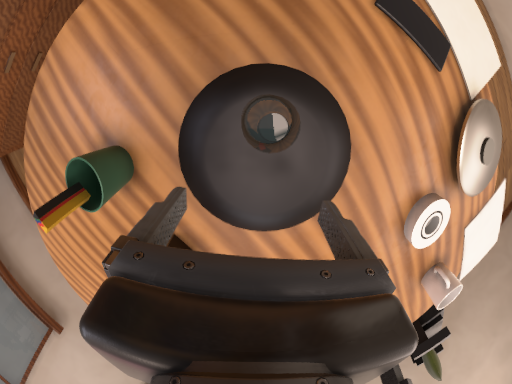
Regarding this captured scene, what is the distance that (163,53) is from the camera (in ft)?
0.63

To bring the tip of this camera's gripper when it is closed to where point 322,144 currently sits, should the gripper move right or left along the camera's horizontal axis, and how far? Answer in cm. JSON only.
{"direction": "right", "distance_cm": 7.7}

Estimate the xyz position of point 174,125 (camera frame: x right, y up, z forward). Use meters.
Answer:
(-0.101, 0.083, 0.230)

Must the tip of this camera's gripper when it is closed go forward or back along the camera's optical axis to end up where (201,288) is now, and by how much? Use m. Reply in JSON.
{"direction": "back", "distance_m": 0.105}

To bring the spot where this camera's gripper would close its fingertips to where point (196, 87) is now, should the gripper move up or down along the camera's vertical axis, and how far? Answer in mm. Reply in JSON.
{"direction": "up", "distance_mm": 134}

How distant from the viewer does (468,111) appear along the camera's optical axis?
0.18 meters

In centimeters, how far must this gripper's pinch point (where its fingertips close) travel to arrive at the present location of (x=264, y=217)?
10.0

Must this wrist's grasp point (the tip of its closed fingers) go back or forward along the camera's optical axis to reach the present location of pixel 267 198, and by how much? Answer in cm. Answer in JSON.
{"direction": "forward", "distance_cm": 8.4}

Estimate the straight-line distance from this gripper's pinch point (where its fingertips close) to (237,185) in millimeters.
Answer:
82

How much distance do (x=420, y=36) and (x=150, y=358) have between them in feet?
1.28

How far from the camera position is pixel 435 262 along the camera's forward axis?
34.4cm

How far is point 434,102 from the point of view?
205mm

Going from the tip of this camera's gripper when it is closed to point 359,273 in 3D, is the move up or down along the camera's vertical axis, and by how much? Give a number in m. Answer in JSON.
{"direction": "down", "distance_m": 0.022}

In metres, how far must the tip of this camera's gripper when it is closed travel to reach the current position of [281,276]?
0.10

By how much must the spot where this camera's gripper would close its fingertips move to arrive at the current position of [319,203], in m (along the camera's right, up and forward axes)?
(0.084, -0.005, 0.092)

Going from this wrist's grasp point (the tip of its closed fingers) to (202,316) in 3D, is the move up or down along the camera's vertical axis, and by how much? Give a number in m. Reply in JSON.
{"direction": "down", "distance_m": 0.024}

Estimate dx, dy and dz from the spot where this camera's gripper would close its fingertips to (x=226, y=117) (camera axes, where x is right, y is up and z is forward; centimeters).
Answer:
(-3.0, 9.1, 4.5)

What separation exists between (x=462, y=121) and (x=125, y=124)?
54.2 cm

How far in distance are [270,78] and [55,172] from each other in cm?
40.9

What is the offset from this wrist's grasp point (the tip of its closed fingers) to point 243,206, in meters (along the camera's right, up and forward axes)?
(-0.014, -0.008, 0.089)
